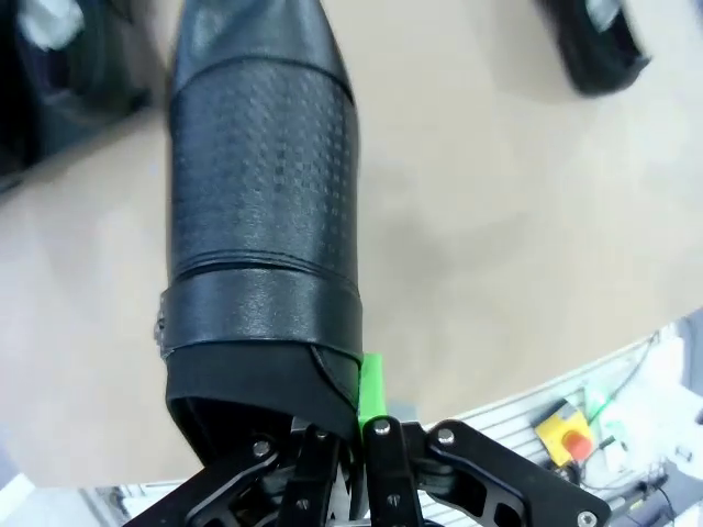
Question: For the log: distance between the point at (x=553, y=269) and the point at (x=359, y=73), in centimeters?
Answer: roughly 29.1 cm

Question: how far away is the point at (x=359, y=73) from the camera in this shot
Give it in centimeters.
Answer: About 36.1 cm.

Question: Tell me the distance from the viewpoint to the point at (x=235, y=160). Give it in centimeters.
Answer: The depth is 10.4 cm.

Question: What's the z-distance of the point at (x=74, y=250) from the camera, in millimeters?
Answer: Depth: 365 mm.

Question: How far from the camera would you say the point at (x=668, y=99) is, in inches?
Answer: Looks like 15.1 in.

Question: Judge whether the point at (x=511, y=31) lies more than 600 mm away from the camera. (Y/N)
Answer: N

